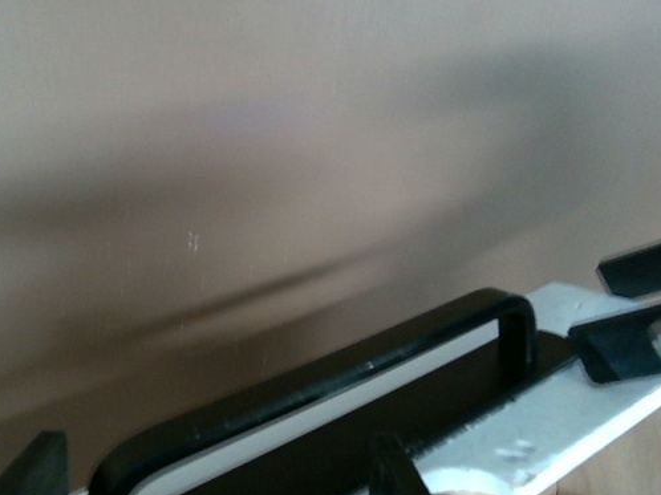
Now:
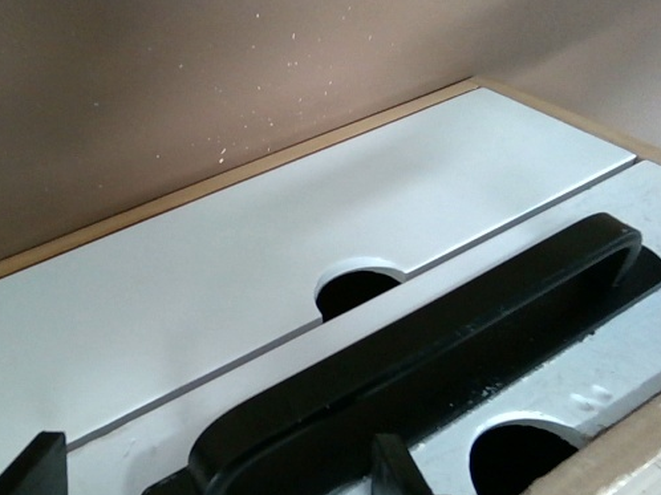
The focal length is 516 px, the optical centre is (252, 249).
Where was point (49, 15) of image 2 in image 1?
[83, 361]
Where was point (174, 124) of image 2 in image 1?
hidden
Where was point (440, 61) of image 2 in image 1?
hidden
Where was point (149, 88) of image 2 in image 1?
[152, 403]
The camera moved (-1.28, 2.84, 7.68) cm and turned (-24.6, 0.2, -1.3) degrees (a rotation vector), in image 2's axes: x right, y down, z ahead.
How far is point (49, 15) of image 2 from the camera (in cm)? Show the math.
Same point in image 1: (83, 361)
Lens distortion: small
Corrected for the turn = (83, 361) rotated by (24.6, -0.2, 1.3) degrees = (81, 132)
Disparity in y = 132 - 15 = 117 px
Pixels from centre = 132 - 249 = -117 px
Depth = (focal length × move down - pixels from centre × move ahead) / disparity = (516 × 2.84 - (-117) × 7.68) / 117 = (1465.44 - (-898.56)) / 117 = 2364 / 117 = 20.2 cm
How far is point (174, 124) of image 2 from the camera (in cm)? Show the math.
Same point in image 1: hidden, so can't triangulate
Estimated depth ≈ 25.0 cm
